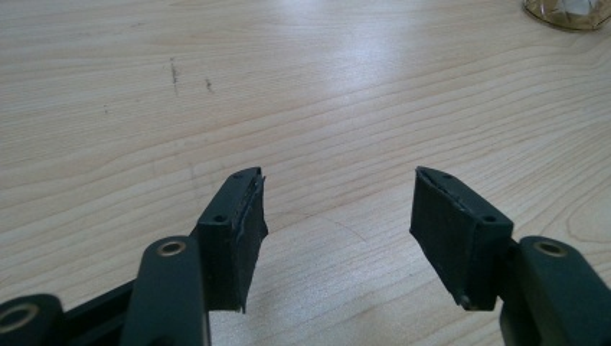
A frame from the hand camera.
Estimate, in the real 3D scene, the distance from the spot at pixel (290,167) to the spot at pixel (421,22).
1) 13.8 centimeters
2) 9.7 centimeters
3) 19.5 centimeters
3) 19.5 centimeters
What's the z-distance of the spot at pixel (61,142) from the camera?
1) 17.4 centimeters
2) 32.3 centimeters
1) 17.4 centimeters
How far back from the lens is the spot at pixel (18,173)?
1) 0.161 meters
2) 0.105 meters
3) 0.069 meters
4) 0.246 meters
1) 0.161 meters
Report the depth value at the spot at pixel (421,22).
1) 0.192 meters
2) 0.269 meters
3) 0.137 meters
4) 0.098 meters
2) 0.269 meters
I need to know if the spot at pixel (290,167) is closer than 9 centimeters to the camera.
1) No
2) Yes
1) No
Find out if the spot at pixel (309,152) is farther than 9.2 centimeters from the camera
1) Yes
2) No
1) Yes
